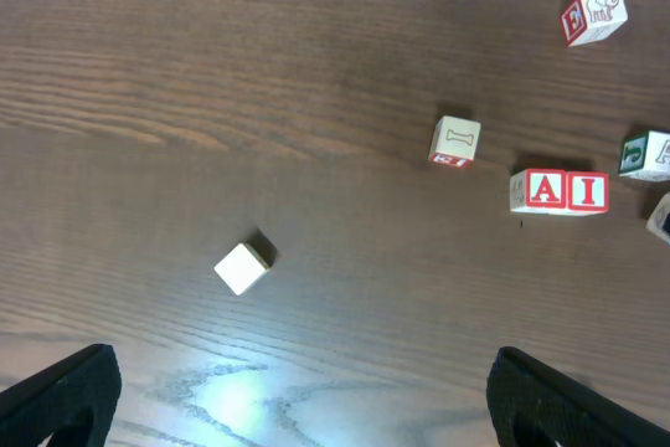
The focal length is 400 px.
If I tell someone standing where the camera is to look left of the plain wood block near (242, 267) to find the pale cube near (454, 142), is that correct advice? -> no
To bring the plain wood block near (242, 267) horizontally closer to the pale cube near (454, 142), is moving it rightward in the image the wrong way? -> no
